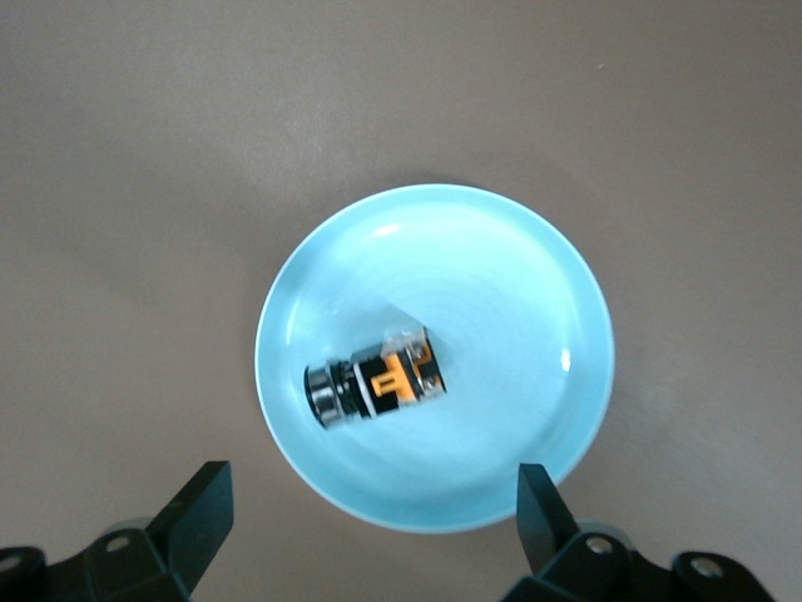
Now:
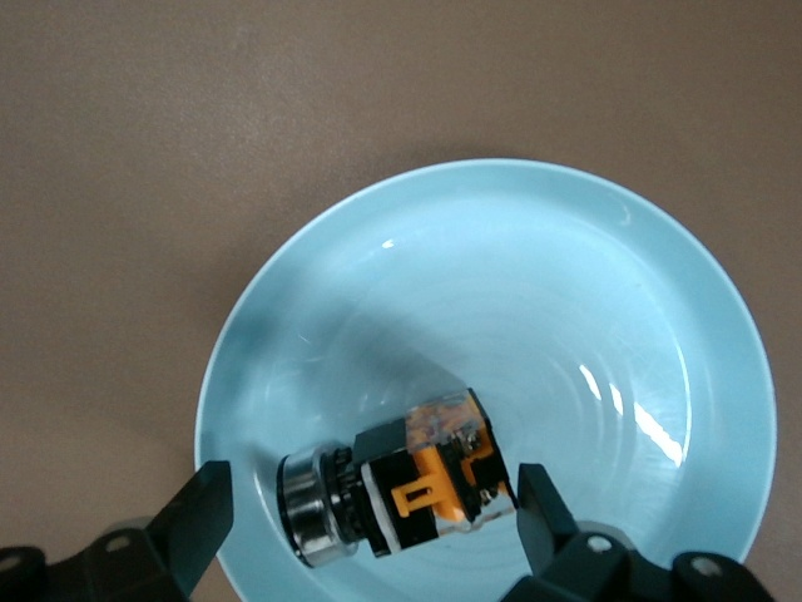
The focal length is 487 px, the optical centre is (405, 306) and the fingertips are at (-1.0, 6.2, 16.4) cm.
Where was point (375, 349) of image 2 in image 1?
[365, 300]
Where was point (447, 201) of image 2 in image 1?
[411, 209]
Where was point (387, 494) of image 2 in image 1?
[368, 382]
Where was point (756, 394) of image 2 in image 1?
[602, 328]
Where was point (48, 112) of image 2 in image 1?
[162, 152]
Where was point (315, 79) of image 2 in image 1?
[327, 131]
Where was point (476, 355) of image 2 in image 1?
[428, 305]
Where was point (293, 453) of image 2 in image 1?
[313, 363]
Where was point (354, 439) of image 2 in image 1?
[350, 356]
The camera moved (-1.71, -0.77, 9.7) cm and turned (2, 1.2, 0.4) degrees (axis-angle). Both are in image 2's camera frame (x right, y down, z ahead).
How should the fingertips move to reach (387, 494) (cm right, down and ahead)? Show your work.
In image 1: (368, 382)
Lens distortion: small
With the camera's turn undone = (368, 382) rotated by (-2, -1.2, -0.4) degrees = (358, 400)
Disparity in y = 400 - 494 = -94 px
Pixels from centre = 400 - 306 = 94 px
Depth = (focal length · move down - pixels from centre · move ahead) / disparity = (487 · (-0.77) - 94 · 9.7) / (-94) = (-374.99 - 911.8) / (-94) = -1286.79 / (-94) = 13.7 cm
Right of the camera = (x - centre x) · depth / focal length = (387 - 405) · 13.7 / 487 = -0.5 cm
Down from the camera = (y - centre y) · depth / focal length = (494 - 306) · 13.7 / 487 = 5.3 cm
From the fingertips = (right, down, depth) - fingertips = (-0.5, 5.3, 13.7) - (-1.0, 6.2, 16.4) = (0.5, -0.9, -2.7) cm
Between the fingers? maybe
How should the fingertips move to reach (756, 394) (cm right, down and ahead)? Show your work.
In image 1: (602, 328)
Lens distortion: small
With the camera's turn undone = (602, 328) rotated by (-2, -1.2, -0.4) degrees = (591, 343)
Disparity in x = 591 - 756 = -165 px
Pixels from centre = 591 - 405 = 186 px
Depth = (focal length · move right - pixels from centre · move ahead) / disparity = (487 · (-1.71) - 186 · 9.7) / (-165) = (-832.77 - 1804.2) / (-165) = -2636.97 / (-165) = 16.0 cm
Right of the camera = (x - centre x) · depth / focal length = (756 - 405) · 16.0 / 487 = 11.5 cm
Down from the camera = (y - centre y) · depth / focal length = (394 - 306) · 16.0 / 487 = 2.9 cm
From the fingertips = (right, down, depth) - fingertips = (11.5, 2.9, 16.0) - (-1.0, 6.2, 16.4) = (12.5, -3.3, -0.4) cm
Between the fingers? no
